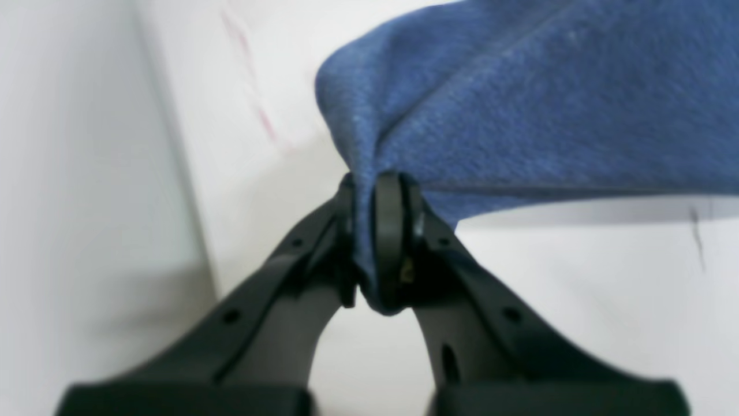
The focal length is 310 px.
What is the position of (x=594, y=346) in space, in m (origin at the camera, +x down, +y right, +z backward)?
(0.097, 0.157, -0.222)

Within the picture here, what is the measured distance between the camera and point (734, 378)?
0.187 meters

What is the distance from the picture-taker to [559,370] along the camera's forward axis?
50mm

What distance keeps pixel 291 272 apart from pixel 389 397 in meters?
0.268

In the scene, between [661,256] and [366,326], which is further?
[366,326]

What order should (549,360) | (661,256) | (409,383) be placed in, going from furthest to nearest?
(409,383)
(661,256)
(549,360)

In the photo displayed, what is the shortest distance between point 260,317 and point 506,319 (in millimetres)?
48

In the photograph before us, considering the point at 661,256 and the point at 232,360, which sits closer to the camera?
the point at 232,360

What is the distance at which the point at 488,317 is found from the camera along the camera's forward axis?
2.39 inches

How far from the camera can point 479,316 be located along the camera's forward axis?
0.062 m

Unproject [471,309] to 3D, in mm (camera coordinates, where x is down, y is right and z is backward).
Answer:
(20, 20, -65)

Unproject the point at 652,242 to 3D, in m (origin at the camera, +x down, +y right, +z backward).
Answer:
(0.021, 0.184, -0.206)

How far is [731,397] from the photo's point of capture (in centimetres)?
18.7

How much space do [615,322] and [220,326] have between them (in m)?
0.259

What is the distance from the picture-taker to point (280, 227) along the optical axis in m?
0.337

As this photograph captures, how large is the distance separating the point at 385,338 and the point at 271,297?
0.249 meters

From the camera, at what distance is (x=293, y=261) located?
0.250ft

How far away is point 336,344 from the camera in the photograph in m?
0.315

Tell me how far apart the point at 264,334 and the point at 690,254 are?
0.261m

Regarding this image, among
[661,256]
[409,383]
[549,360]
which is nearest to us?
[549,360]

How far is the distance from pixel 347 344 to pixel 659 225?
0.267m

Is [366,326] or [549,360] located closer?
[549,360]

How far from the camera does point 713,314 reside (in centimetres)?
19.3
